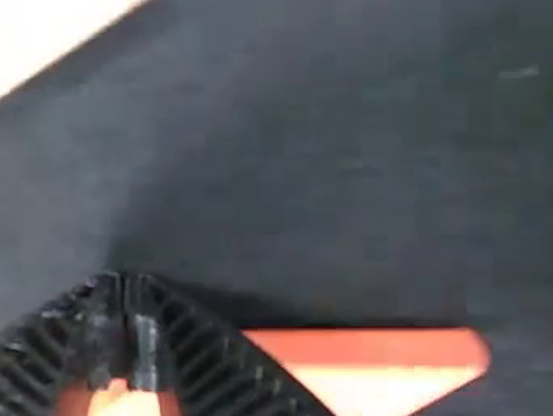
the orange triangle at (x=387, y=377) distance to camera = 12.0 cm.
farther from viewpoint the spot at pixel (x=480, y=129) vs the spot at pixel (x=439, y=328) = The spot at pixel (x=439, y=328).
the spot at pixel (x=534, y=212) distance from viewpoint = 10.9 cm.
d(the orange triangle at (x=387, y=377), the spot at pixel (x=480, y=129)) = 4.2 cm.
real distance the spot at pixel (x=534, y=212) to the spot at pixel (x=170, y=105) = 5.3 cm.
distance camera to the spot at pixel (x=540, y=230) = 11.1 cm.
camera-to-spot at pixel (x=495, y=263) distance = 11.5 cm.
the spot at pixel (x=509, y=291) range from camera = 11.8 cm.
